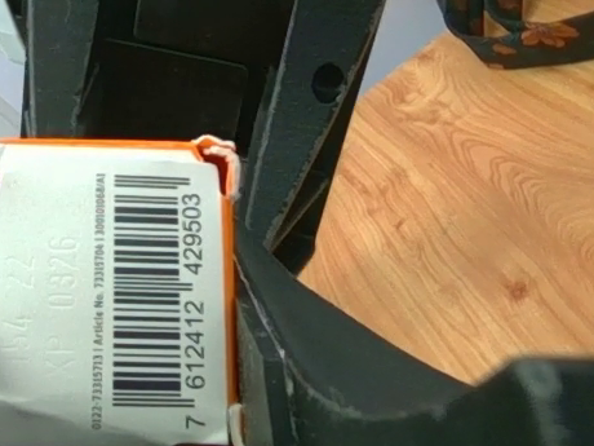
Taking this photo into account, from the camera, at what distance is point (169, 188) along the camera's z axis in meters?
0.109

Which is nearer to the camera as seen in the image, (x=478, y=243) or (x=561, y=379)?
(x=561, y=379)

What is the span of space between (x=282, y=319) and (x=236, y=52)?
5.19 inches

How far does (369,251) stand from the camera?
65.2 centimetres

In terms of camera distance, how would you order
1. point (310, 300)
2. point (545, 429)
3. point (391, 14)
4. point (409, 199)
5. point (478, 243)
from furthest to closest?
1. point (391, 14)
2. point (409, 199)
3. point (478, 243)
4. point (310, 300)
5. point (545, 429)

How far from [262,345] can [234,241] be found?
0.031 meters

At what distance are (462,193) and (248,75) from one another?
1.439ft

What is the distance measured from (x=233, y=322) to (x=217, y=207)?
0.63 inches

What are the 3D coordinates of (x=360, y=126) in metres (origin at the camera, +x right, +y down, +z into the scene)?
(0.055, -0.091, 0.794)

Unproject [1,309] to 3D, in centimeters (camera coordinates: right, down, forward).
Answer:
(-3.6, 1.1, 10.0)

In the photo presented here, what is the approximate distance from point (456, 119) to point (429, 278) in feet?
0.569

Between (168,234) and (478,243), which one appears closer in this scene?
(168,234)

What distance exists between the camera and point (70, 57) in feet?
0.625

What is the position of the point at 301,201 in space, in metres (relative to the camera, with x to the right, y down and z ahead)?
(0.000, -0.006, 0.219)

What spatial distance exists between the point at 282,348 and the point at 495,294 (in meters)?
0.475

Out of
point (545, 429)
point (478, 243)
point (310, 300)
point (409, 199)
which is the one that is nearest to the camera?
point (545, 429)

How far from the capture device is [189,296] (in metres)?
0.106

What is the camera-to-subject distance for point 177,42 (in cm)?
21.2

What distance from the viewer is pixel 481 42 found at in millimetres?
710

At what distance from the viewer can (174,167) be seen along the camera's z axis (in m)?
0.110

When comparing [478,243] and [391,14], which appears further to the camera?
[391,14]

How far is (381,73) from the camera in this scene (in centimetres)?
87.3

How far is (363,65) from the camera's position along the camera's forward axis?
20.8cm
